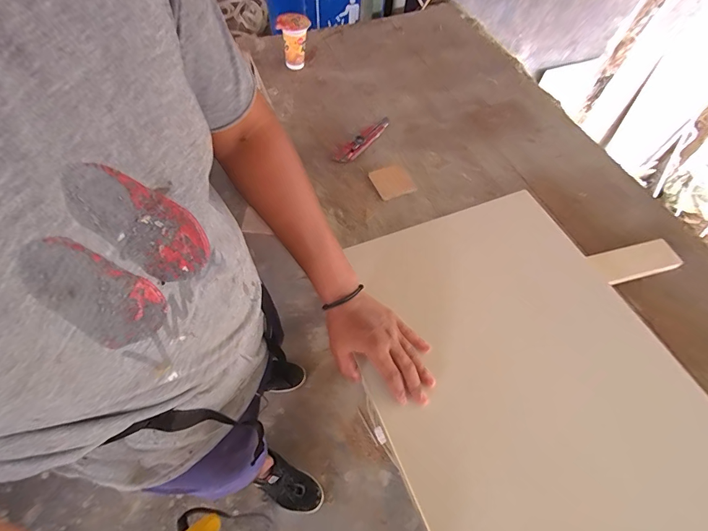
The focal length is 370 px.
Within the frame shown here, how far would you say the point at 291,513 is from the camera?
105.9cm

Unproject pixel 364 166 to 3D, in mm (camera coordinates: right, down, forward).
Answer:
(20, -192, 713)

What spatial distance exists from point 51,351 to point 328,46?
951mm

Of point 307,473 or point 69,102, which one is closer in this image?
point 69,102

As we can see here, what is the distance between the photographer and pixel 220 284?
13.21 inches

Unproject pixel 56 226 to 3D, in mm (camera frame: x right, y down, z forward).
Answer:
(-152, -20, 188)

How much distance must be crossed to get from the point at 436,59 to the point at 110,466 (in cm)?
101.6

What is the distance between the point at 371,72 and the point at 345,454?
110.3 centimetres

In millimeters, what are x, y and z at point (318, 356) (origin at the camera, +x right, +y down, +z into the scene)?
(-126, 322, 1308)

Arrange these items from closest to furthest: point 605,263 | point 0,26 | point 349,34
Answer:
point 0,26
point 605,263
point 349,34

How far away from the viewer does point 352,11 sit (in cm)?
137.6

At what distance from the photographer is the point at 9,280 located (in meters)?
0.17

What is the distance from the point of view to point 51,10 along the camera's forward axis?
168 millimetres

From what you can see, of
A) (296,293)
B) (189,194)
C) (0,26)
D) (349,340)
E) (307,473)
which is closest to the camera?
(0,26)

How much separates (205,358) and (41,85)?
226 millimetres

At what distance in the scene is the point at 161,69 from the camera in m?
0.22

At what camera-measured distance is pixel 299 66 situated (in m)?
0.87

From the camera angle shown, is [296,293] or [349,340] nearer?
[349,340]

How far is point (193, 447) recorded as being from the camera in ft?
1.49

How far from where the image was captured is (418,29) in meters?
1.00

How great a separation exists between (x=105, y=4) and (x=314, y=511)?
3.978 ft

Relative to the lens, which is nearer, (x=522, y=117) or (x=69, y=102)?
(x=69, y=102)

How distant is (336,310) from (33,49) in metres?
0.35
